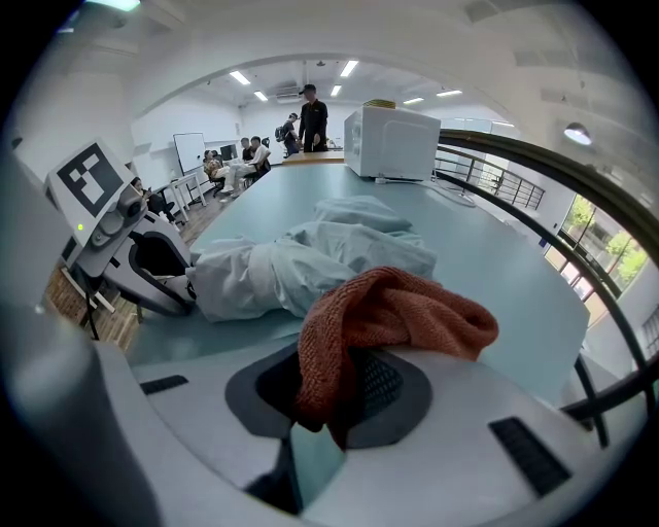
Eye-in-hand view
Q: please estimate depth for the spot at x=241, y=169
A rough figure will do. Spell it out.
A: two hundred sixty-five centimetres
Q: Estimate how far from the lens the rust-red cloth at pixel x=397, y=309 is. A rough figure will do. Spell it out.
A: eight centimetres
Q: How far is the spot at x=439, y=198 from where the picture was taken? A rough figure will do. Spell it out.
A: forty-two centimetres
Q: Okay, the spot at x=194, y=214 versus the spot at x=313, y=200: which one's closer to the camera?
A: the spot at x=313, y=200
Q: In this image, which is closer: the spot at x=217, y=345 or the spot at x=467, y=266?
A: the spot at x=217, y=345
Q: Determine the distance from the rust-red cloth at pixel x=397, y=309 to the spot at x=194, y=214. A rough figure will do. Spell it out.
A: three hundred seventy-three centimetres
